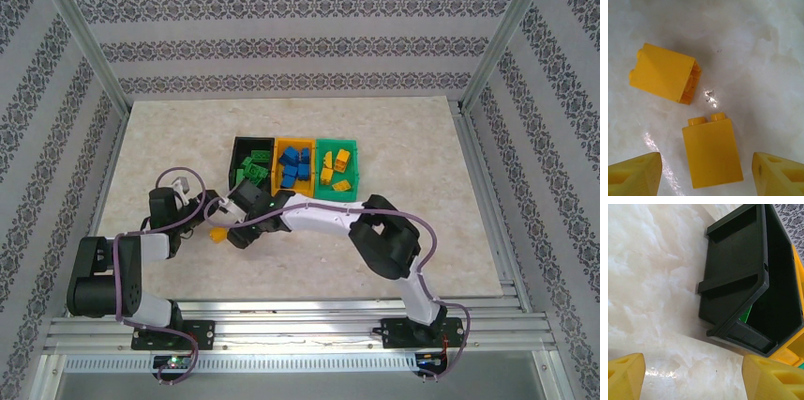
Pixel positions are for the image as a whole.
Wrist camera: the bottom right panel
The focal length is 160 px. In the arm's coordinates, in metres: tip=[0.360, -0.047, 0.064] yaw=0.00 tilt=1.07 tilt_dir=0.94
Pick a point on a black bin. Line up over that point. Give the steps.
Black bin: at (748, 277)
Where the gripper would land: (646, 361)
Gap right in the image ≈ 0.050 m
Gap up in the image ≈ 0.068 m
Image right, in the arm's axes = (cos(yaw), sin(yaw)) = (cos(0.00), sin(0.00)) = (1.000, 0.000)
Image up, in the arm's axes = (-sin(yaw), cos(yaw)) = (0.000, 1.000)
Move = gap right × image right + gap up × image up = 0.050 × (1.000, 0.000) + 0.068 × (0.000, 1.000) = (0.050, 0.068) m
Target = tip + move = (0.360, -0.047) + (0.050, 0.068) = (0.410, 0.021) m
Distance to move = √(0.050² + 0.068²) = 0.084 m
Already lined up (within 0.02 m)? 0.084 ≥ 0.02, so no
